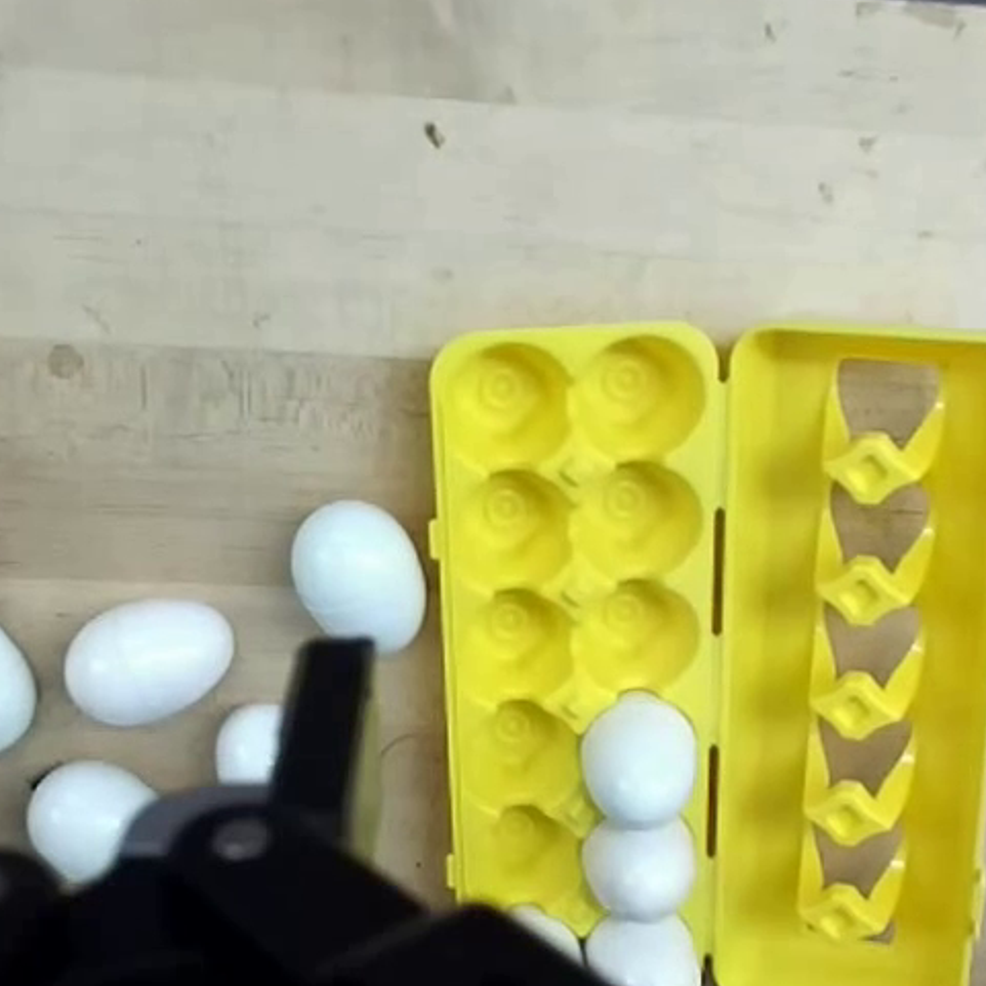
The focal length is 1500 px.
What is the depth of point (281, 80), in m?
0.509
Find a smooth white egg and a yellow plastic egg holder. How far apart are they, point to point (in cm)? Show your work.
Smooth white egg: at (355, 564), depth ≈ 53.5 cm
Yellow plastic egg holder: at (829, 671), depth ≈ 59.1 cm
Difference across the image ≈ 18.6 cm
Depth difference = 59.1 − 53.5 = 5.6 cm
Distance = √(difference across the image² + depth difference²) = √(18.6² + 5.6²) = 19.4 cm
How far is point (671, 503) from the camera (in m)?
0.569
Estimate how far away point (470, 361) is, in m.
0.524
